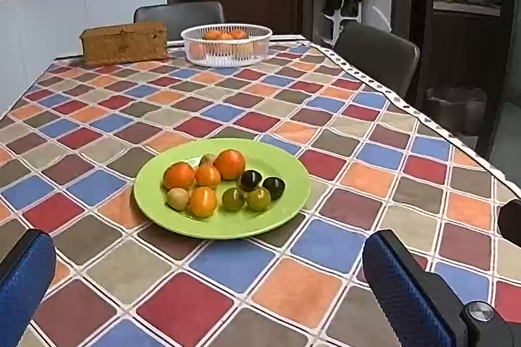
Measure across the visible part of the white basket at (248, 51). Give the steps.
Physical size ≈ 23.1 cm
Opposite edges: (184, 45), (269, 45)
Size in pixels = 269 − 184 = 85 px
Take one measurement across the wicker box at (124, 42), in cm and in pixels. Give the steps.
Physical size ≈ 25.0 cm
Opposite edges: (82, 47), (166, 39)
Size in pixels = √((166 − 82)² + (47 − 39)²) = 84 px
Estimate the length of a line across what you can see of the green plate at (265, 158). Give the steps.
Physical size ≈ 21.7 cm
Opposite edges: (133, 188), (309, 188)
Size in pixels = 309 − 133 = 176 px
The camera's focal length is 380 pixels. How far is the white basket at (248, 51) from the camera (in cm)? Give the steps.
Distance from the camera = focal length × physical size ÷ size in pixels = 380 × 23.1 ÷ 85 = 103.3 cm
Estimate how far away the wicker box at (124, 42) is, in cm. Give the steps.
Distance from the camera = focal length × physical size ÷ size in pixels = 380 × 25.0 ÷ 84 = 113.1 cm
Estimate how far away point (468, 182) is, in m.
0.449
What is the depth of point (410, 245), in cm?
35.8
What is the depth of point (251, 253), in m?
0.373
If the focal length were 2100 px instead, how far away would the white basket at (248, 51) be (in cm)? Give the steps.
Distance from the camera = focal length × physical size ÷ size in pixels = 2100 × 23.1 ÷ 85 = 570.7 cm
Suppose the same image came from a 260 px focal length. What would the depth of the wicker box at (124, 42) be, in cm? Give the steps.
Distance from the camera = focal length × physical size ÷ size in pixels = 260 × 25.0 ÷ 84 = 77.4 cm
